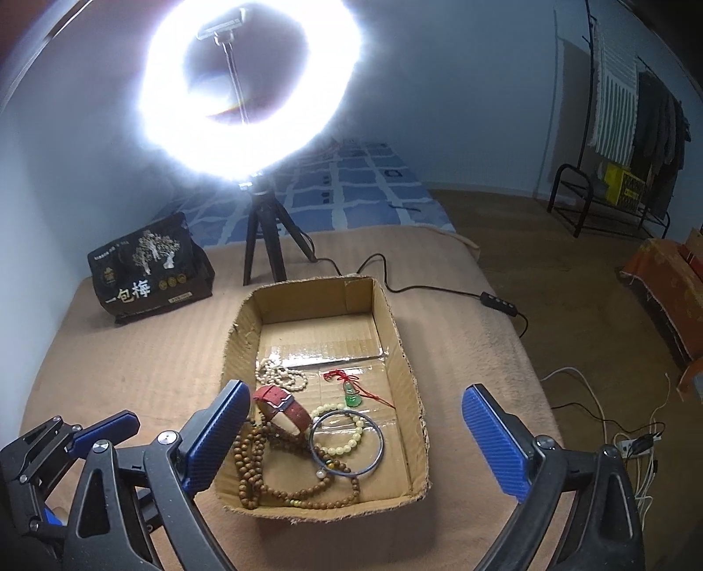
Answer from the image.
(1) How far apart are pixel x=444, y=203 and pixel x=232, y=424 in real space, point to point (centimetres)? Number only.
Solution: 161
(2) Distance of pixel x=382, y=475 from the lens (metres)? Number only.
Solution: 0.22
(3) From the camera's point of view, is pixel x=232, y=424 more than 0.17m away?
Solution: nope
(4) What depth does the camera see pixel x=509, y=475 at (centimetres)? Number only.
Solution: 7
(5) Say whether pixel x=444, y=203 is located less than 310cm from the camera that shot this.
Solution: yep
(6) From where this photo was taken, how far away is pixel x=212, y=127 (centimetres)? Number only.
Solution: 24
